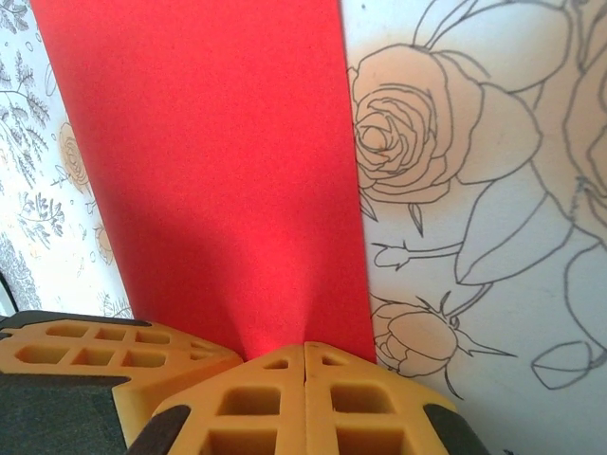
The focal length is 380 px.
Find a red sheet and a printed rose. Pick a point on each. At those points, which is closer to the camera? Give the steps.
Red sheet: pixel (210, 106), depth: about 8.9 cm
Printed rose: pixel (431, 125), depth: about 5.8 cm
Depths: 5.8 < 8.9
Closer: printed rose
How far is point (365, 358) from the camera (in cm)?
8.1
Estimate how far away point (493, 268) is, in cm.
5.8
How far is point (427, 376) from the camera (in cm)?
7.2
